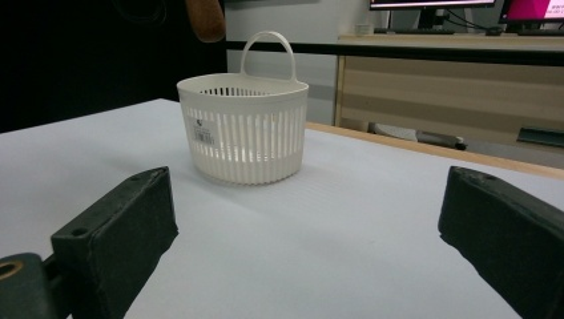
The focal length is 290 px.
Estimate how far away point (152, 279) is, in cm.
20.1
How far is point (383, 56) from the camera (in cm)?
107.4
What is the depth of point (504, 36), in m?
1.132
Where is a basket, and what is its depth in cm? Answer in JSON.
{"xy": [244, 109], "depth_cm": 28.0}
